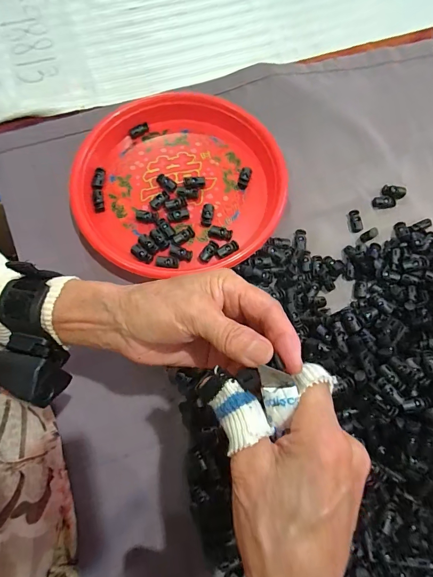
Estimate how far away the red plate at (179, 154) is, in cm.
42.4
